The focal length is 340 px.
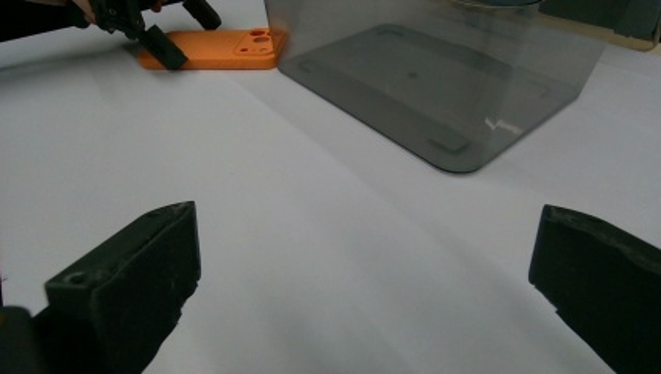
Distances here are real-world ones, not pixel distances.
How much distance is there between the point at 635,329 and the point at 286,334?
12.1 cm

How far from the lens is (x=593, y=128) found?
23.7 cm

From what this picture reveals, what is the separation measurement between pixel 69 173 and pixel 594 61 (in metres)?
0.388

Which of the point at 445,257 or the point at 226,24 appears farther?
the point at 226,24

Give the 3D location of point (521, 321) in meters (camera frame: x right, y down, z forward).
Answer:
(0.083, 0.058, 0.146)

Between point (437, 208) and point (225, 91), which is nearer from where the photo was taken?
point (437, 208)

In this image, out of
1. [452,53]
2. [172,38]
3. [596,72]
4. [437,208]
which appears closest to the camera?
[452,53]

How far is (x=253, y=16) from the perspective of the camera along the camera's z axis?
0.454 meters

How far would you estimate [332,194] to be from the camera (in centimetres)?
20.8

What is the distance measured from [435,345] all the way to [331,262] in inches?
2.40

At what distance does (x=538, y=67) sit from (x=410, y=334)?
0.510 feet

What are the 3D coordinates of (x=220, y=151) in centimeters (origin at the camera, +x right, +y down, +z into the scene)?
(-8.0, -2.5, 24.6)

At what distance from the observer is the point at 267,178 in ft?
0.730

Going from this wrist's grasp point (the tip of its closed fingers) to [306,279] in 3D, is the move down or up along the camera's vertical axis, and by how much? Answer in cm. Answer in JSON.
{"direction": "down", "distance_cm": 3.9}

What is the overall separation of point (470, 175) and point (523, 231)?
0.047 metres

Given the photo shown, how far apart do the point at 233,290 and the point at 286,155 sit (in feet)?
0.341

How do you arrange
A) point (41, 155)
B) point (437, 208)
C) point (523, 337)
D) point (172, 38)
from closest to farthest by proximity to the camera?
point (523, 337), point (437, 208), point (41, 155), point (172, 38)

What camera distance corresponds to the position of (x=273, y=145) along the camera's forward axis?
0.809 feet

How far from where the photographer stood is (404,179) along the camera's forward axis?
212mm

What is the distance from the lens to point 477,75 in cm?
16.9

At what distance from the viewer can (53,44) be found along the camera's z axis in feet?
1.447

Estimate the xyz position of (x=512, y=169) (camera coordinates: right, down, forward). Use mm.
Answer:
(115, -11, 214)

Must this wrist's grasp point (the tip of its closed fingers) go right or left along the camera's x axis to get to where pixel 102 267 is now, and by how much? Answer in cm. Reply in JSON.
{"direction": "left", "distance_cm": 4.8}

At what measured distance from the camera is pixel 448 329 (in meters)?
0.146

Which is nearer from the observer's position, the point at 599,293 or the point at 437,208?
the point at 599,293

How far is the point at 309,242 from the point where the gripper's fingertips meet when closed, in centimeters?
7.8

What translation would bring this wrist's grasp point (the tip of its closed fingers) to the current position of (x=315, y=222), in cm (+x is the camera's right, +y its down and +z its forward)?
(-1.7, 1.3, 8.1)
